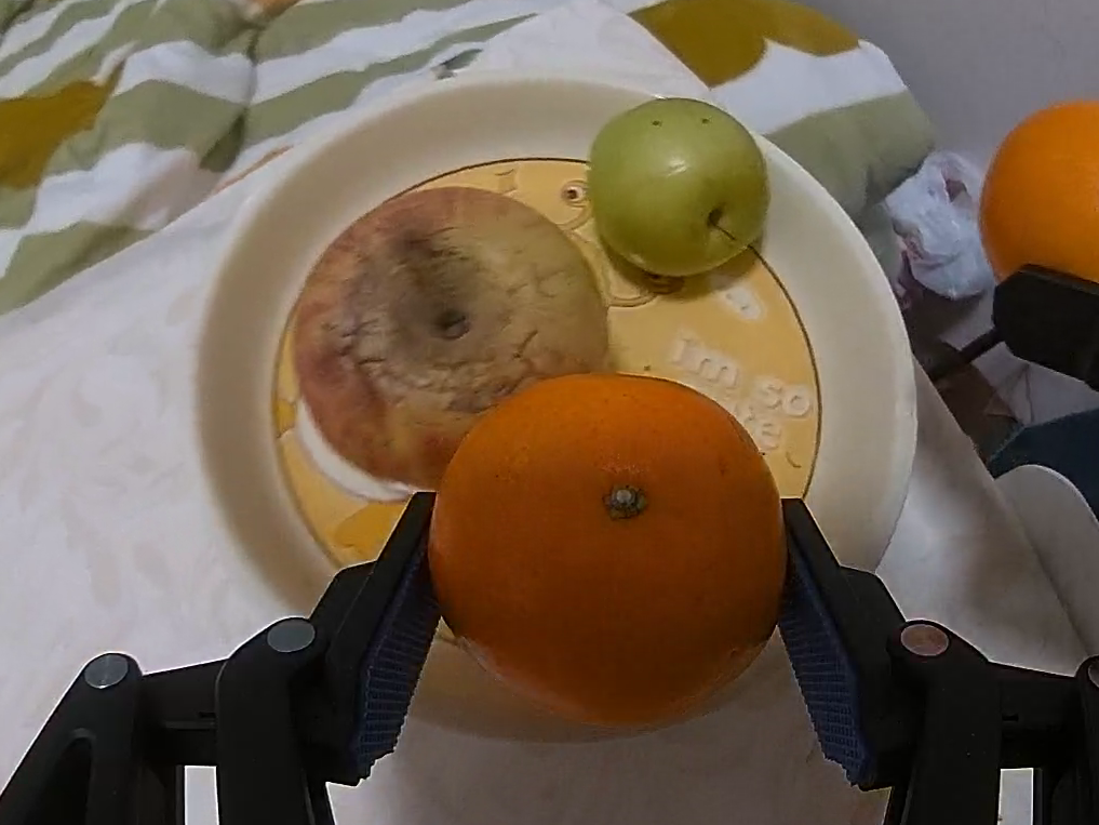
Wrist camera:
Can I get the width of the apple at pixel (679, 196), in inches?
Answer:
I'd say 2.0 inches.
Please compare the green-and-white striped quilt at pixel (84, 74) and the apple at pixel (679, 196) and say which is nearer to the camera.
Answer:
The apple is nearer.
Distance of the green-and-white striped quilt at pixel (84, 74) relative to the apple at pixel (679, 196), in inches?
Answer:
My estimate is 27.0 inches.
